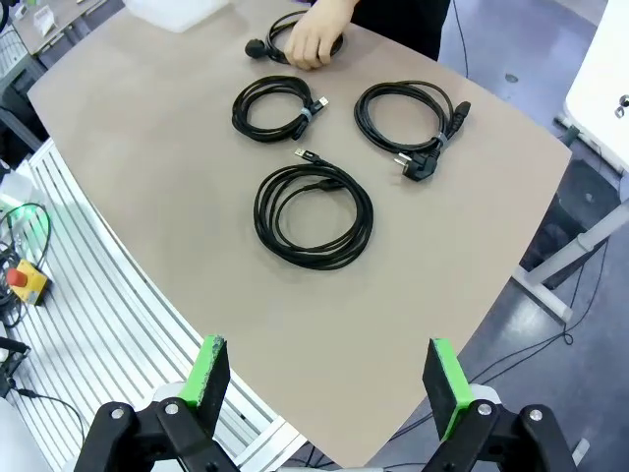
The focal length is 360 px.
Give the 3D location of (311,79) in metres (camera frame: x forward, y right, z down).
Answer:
(0.575, -0.008, -0.287)

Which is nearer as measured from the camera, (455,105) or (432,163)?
(432,163)

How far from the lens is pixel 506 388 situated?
116.5cm

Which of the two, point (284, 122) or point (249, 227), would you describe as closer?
point (249, 227)

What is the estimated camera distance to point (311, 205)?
0.485 meters

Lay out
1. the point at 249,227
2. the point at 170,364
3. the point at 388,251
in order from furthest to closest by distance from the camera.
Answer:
the point at 170,364 > the point at 249,227 > the point at 388,251

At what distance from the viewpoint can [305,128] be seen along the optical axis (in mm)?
514

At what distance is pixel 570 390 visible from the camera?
3.651ft

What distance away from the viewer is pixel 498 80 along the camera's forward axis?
167.9cm

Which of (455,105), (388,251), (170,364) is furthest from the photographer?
(170,364)

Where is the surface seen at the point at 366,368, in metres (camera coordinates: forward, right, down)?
(0.401, 0.060, 0.148)

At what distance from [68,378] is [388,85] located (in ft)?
2.719

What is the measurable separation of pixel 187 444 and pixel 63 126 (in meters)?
0.825

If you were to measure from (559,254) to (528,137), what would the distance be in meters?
0.672

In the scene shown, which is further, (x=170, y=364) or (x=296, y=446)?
(x=170, y=364)

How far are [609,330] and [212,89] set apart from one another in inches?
69.16

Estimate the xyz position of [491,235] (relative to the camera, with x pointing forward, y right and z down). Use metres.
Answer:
(0.445, 0.241, -0.011)

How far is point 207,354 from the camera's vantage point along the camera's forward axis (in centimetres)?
11.7

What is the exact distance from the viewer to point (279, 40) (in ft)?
2.055

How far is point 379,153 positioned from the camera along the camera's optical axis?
0.505 m

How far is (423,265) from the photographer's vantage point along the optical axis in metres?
0.439

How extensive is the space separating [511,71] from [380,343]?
2035 millimetres

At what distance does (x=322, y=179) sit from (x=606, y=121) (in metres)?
0.593
